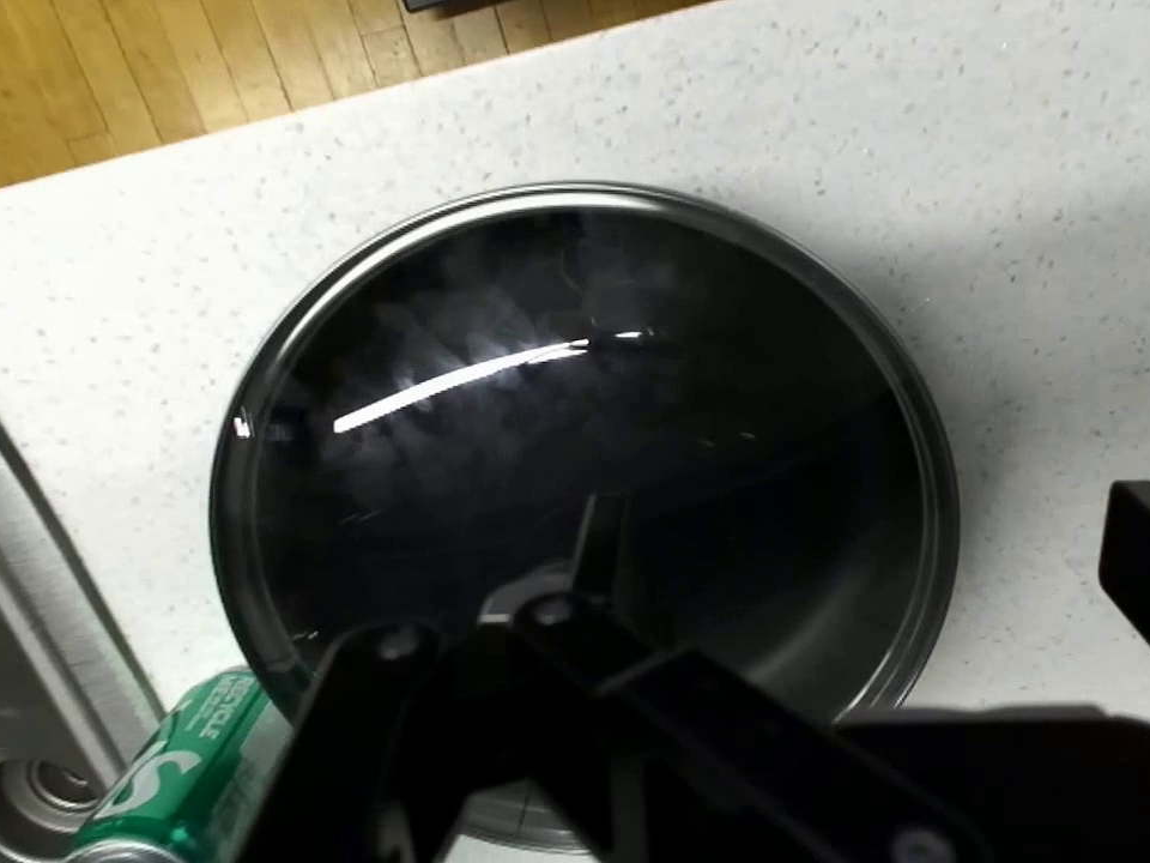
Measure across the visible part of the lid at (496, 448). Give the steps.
Real span ≈ 27.1 cm
Edges: (220, 445), (947, 455)
Apparent span = sqrt((947 - 220)^2 + (455 - 445)^2) = 727 px
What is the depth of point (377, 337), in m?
0.344
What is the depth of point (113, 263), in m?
0.350
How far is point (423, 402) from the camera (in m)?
0.362
